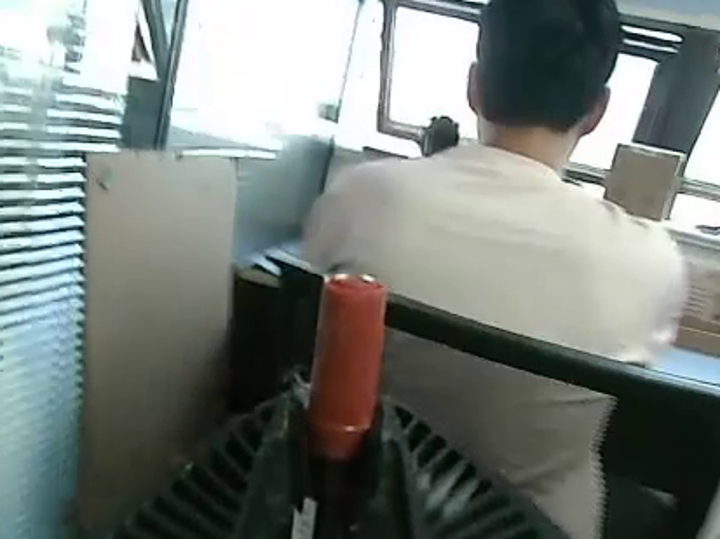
The picture puts the orange-red cap seen at (x=346, y=344) at a depth of 13.0 centimetres.
Relative to the camera, the spot at (x=33, y=248) sits at a depth of 107.0 centimetres.
Out of the spot at (x=689, y=468) and the spot at (x=516, y=194), closest to the camera is the spot at (x=689, y=468).
Between the spot at (x=570, y=290) and the spot at (x=365, y=489), the lens is nearest to the spot at (x=365, y=489).
Measured from the camera, the closer of the spot at (x=452, y=382) and the spot at (x=489, y=168) is the spot at (x=452, y=382).
Measured in 3D, the distance from the orange-red cap seen at (x=346, y=344) to the spot at (x=365, y=489) is 2.4 centimetres.
